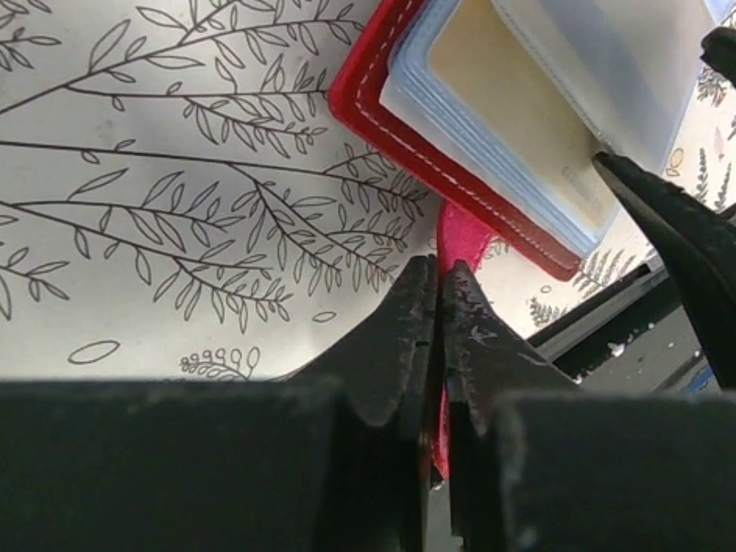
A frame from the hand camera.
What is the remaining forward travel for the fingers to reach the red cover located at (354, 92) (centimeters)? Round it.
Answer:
1
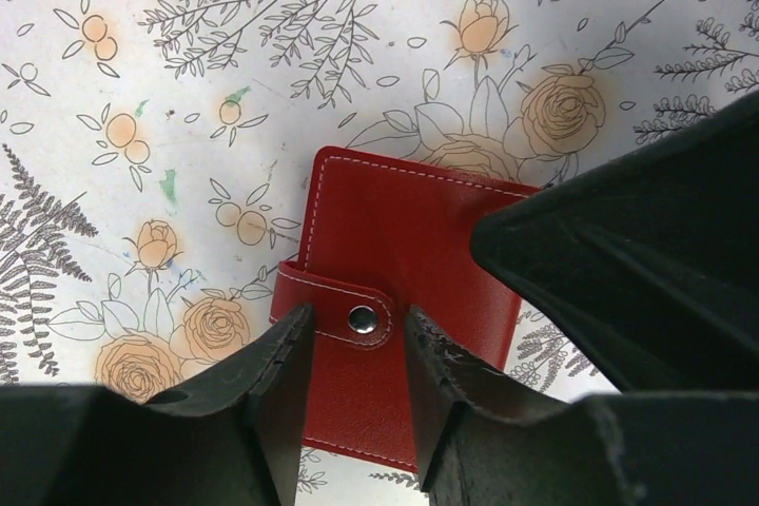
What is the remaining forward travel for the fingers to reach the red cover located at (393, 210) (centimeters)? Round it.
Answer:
2
